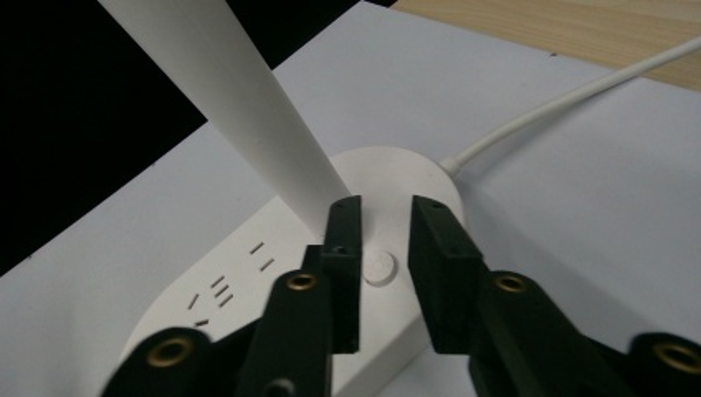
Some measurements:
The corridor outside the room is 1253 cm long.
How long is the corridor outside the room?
1253 cm.
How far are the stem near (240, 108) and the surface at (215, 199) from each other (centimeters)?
18
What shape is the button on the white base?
Round.
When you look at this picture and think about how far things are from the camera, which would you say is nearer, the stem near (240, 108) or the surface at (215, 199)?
stem near (240, 108)
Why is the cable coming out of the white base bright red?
The cable isn't red; it's white.
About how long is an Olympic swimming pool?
An Olympic swimming pool is 50 metres long.
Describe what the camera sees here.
Two dark gripper fingers with brass-coloured fittings reach towards a white device with a rounded base, a thick upright post and a small button. A cable runs from the base across a pale surface, with some light wood showing at the top right and a black area at the top left.
